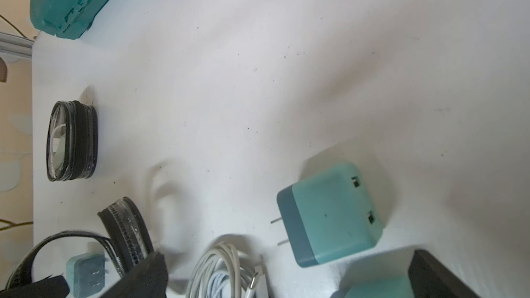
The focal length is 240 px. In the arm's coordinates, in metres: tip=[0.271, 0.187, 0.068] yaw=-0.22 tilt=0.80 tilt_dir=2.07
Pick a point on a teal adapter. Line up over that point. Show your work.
Teal adapter: pixel (332, 221)
Going straight down, the gripper lands at: (324, 240)
Gap right in the image ~ 0.005 m
Gap up in the image ~ 0.009 m
Image right, in the arm's axes = (cos(yaw), sin(yaw)) = (cos(-0.22), sin(-0.22)) = (0.976, -0.218)
Image up, in the arm's axes = (-sin(yaw), cos(yaw)) = (0.218, 0.976)
Move = gap right * image right + gap up * image up = 0.005 * (0.976, -0.218) + 0.009 * (0.218, 0.976) = (0.007, 0.008) m
New position = tip + move = (0.271, 0.187) + (0.007, 0.008) = (0.278, 0.195) m
Length of the move = sqrt(0.007**2 + 0.008**2) = 0.011 m
Lined up to begin with (within 0.02 m)? 0.011 < 0.02, so yes
